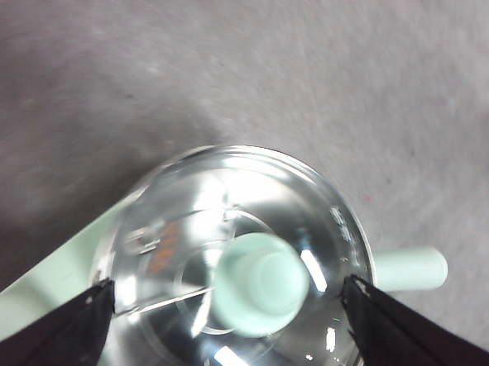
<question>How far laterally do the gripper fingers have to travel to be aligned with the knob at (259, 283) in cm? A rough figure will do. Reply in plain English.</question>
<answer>Around 1 cm to the right.</answer>
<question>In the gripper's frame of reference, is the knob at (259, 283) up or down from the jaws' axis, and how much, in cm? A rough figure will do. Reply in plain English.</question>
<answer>The gripper should go 2 cm down.</answer>
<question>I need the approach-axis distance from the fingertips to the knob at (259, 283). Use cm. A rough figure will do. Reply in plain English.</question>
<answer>Approx. 4 cm.</answer>
